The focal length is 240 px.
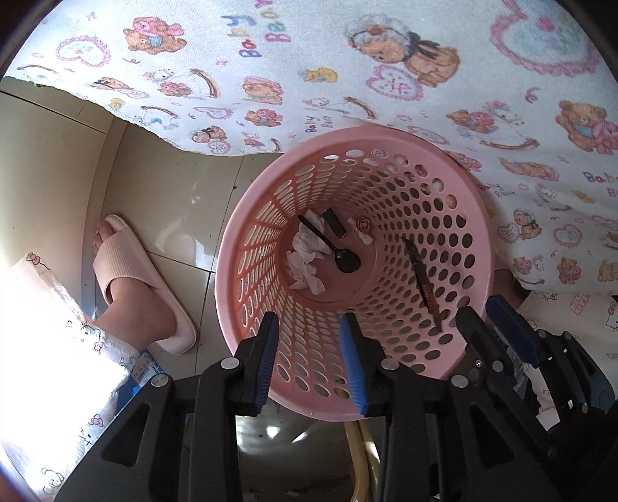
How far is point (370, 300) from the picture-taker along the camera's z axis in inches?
14.20

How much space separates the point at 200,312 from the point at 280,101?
0.355 m

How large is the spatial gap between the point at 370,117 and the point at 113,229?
41.1 centimetres

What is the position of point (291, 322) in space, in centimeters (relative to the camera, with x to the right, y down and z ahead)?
(-2.1, 8.2, 29.2)

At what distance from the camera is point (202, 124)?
18.4 cm

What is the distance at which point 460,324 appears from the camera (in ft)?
0.397

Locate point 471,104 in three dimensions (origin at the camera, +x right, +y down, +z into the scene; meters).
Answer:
(0.067, -0.063, 0.064)

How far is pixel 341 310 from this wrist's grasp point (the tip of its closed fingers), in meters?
0.255

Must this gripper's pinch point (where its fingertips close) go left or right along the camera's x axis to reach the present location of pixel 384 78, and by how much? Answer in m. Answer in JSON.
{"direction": "right", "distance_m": 0.033}

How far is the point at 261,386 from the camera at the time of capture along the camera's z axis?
0.244ft

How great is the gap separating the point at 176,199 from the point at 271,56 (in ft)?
1.078

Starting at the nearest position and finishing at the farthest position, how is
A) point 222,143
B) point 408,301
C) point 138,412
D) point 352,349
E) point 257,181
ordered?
point 138,412 → point 352,349 → point 257,181 → point 222,143 → point 408,301

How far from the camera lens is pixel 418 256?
0.923 ft

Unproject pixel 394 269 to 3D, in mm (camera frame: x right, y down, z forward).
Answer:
(130, 17, 340)

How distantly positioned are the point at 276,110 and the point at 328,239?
238 mm

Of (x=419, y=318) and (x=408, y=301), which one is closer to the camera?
(x=419, y=318)

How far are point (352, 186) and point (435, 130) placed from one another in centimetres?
16.0

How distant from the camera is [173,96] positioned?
0.379ft

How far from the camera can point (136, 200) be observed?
324mm

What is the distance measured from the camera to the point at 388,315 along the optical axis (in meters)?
0.308

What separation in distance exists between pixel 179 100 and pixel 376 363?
0.197m

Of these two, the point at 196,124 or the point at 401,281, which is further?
the point at 401,281

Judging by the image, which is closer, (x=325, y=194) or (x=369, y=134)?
(x=369, y=134)

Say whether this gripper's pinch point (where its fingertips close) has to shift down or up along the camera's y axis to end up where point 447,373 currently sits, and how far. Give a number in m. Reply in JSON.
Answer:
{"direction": "down", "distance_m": 0.080}

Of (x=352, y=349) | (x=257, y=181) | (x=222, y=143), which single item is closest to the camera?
(x=352, y=349)

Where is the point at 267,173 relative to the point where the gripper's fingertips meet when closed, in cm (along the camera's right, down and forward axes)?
(-2.5, -8.7, 1.0)

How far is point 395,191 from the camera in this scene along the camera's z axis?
24.4 cm
